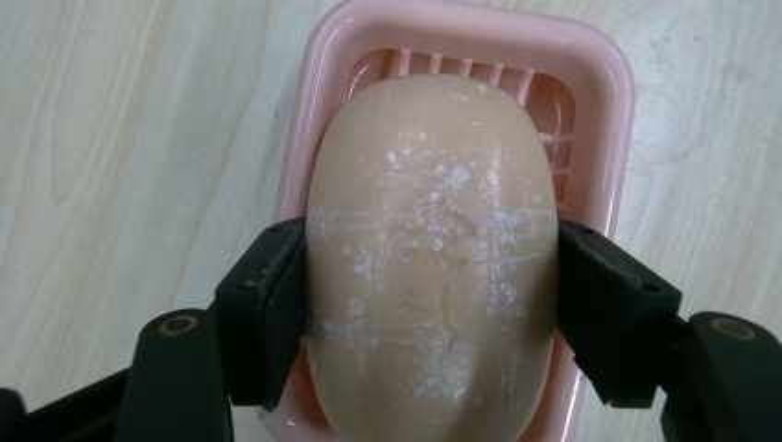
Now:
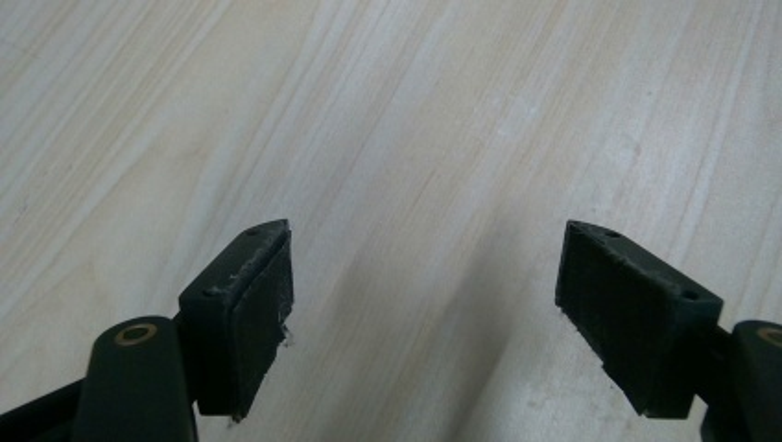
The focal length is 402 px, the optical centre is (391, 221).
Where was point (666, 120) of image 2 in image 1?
out of view
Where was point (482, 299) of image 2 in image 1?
out of view
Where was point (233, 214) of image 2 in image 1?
out of view
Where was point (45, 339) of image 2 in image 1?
out of view
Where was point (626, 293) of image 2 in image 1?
on the gripper
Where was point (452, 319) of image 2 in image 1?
out of view
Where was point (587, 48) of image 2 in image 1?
out of view
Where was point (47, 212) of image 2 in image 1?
out of view
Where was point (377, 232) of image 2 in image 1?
out of view
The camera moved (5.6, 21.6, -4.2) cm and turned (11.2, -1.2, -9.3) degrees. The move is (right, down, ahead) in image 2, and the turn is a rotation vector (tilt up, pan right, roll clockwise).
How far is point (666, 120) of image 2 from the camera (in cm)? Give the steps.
Match in image 1: out of view, so can't triangulate
Depth ≈ 13.5 cm
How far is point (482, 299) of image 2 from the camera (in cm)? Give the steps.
Match in image 1: out of view, so can't triangulate
Depth ≈ 12.7 cm
